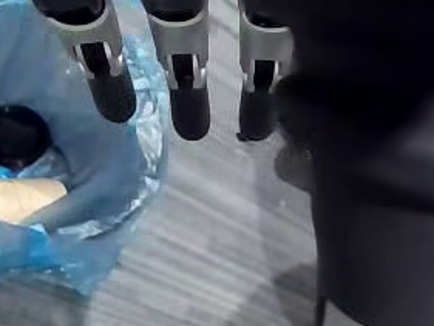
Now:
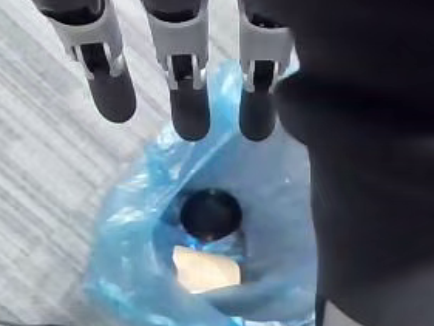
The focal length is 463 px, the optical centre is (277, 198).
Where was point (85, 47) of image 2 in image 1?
on the gripper
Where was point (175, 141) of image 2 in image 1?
out of view
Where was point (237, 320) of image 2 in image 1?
[36, 228]
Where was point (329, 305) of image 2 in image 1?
on the gripper
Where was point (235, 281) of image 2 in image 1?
[61, 202]
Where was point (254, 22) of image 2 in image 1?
on the gripper
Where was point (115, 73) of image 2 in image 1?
on the gripper
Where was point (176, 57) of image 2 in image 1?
on the gripper
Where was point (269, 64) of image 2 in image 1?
on the gripper
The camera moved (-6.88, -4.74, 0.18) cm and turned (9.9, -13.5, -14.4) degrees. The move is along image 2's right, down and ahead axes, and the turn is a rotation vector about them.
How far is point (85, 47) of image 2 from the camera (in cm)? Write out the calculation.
Same point in image 1: it moves with the camera, so can't triangulate
Depth: about 13.6 cm
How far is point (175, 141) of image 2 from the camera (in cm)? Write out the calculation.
Same point in image 1: out of view, so can't triangulate
Depth: about 35.3 cm
